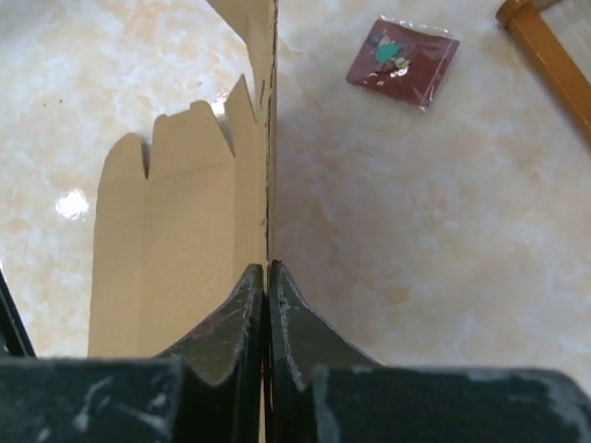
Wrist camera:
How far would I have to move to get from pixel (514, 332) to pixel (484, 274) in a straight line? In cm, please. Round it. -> approx. 4 centimeters
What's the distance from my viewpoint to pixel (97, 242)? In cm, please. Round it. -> approx. 37 centimeters
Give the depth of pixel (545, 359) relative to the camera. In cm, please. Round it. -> approx. 32 centimeters
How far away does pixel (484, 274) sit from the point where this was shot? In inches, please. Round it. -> approx. 13 inches
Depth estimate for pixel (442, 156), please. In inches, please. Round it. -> approx. 14 inches
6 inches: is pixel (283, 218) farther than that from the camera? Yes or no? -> yes
